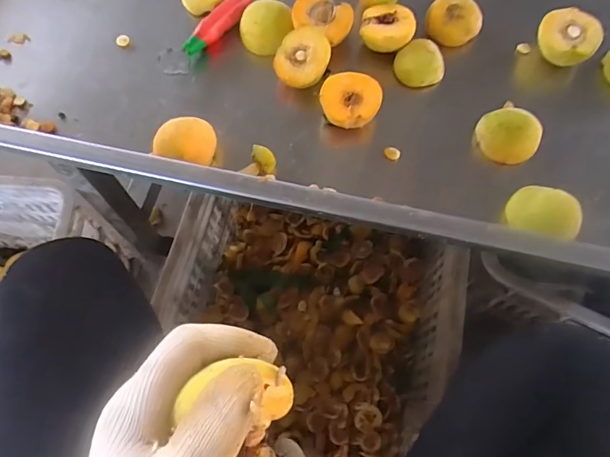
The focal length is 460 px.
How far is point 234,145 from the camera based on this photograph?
48.5cm

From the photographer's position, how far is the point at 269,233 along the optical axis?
0.77 meters

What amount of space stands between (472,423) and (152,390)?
0.831 ft

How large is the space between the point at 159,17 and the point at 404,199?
376mm

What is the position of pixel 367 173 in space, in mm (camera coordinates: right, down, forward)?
(64, -56, 468)

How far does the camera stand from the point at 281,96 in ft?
1.64

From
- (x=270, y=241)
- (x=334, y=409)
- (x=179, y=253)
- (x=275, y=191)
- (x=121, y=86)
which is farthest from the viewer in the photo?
(x=270, y=241)

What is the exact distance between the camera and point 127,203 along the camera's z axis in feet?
2.20

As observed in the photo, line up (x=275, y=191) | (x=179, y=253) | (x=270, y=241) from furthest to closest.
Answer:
(x=270, y=241)
(x=179, y=253)
(x=275, y=191)

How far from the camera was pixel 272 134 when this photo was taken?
488 mm

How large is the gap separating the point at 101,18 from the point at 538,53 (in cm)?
51.5

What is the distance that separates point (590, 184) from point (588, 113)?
9.1cm

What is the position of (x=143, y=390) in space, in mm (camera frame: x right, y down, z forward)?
(-72, 73, 204)

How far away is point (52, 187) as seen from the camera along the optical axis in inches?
24.13

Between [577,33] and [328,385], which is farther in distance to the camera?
[328,385]

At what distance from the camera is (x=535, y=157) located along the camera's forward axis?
18.48 inches

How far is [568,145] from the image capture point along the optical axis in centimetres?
47.3

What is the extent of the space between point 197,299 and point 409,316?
316mm

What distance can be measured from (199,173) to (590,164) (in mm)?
384

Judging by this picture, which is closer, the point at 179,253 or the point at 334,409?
the point at 179,253

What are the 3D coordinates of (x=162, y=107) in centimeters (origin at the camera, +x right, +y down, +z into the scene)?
(-15.7, -13.4, 50.5)

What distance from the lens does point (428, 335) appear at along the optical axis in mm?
616

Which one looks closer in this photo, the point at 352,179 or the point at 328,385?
the point at 352,179
